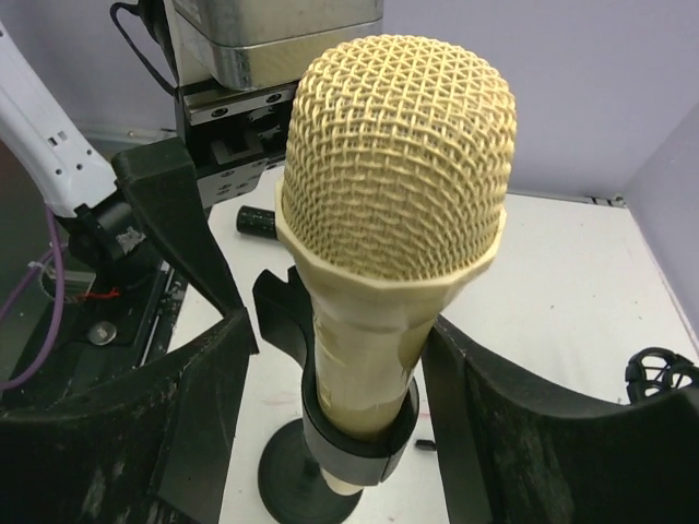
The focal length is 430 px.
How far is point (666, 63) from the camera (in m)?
0.609
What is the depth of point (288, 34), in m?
0.093
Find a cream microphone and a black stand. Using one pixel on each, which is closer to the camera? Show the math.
Cream microphone: pixel (391, 188), depth: about 7.5 cm
Black stand: pixel (297, 496), depth: about 42.1 cm
Depths: 7.5 < 42.1
Answer: cream microphone
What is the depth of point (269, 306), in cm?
19.7
